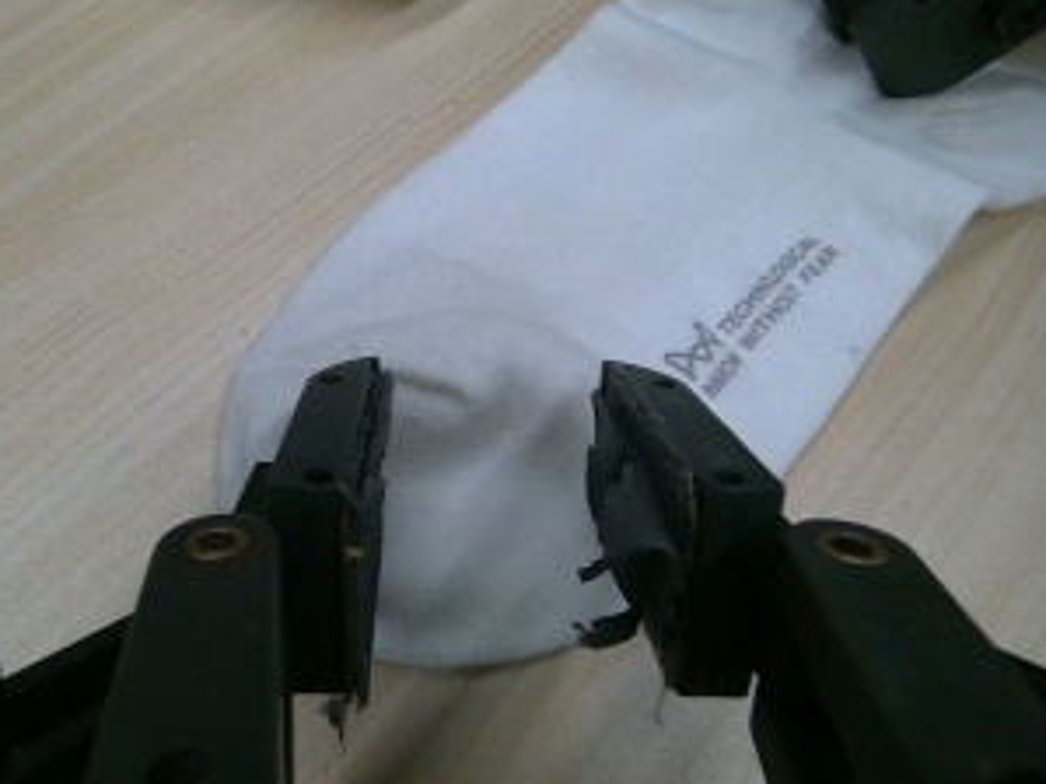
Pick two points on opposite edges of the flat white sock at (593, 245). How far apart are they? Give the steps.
Physical size ≈ 8.3 cm
Opposite edges: (474, 126), (800, 452)
Size in pixels = √((800 - 474)² + (452 - 126)²) = 461 px
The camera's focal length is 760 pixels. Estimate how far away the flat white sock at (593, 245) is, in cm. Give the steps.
Depth = focal length × physical size / size in pixels = 760 × 8.3 / 461 = 13.7 cm
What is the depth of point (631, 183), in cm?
14.5
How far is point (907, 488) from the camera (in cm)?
12.0
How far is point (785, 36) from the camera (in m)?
0.169
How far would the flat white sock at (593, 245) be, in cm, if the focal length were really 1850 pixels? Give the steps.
Depth = focal length × physical size / size in pixels = 1850 × 8.3 / 461 = 33.3 cm
